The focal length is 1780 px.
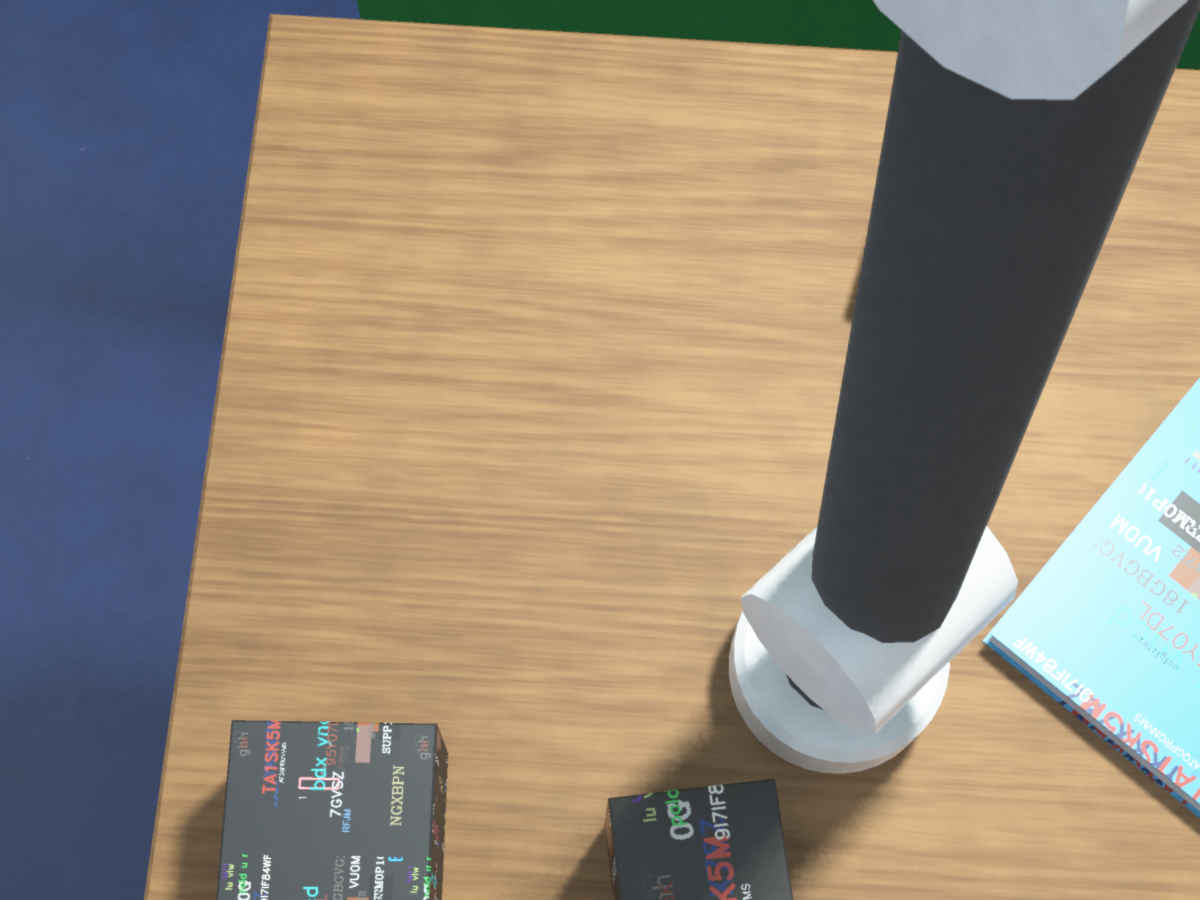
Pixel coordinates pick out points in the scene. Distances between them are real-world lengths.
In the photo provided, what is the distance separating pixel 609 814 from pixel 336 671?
0.494 ft

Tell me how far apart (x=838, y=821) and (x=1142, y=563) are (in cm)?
17.0

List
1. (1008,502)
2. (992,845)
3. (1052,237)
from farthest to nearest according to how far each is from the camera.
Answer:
(1008,502)
(992,845)
(1052,237)

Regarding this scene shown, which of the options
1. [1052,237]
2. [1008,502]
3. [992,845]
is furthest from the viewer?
[1008,502]

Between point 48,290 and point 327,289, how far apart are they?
111.7 centimetres

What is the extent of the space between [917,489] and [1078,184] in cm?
15.3

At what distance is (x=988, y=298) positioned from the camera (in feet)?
1.237

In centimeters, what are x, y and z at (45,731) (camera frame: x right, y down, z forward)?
(-52.3, 26.6, 167.5)

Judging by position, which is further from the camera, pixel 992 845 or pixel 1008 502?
pixel 1008 502

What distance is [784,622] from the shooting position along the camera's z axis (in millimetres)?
612

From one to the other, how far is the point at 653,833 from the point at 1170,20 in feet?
1.379

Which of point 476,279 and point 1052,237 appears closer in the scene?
point 1052,237

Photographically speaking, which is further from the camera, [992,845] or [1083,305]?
[1083,305]

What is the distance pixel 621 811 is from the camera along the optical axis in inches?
25.77

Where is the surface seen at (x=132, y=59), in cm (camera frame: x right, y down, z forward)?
(-50.5, -42.2, 191.9)

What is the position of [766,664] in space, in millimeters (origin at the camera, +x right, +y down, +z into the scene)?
(67, 86, 715)

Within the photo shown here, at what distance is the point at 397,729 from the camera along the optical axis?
67.2cm

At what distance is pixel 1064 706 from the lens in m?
0.746

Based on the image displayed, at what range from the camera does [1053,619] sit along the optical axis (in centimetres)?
74.4

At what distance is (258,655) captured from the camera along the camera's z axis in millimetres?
749

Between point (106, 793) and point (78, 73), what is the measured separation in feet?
2.546

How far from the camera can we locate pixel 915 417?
43.9 centimetres

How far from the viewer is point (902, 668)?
1.985ft
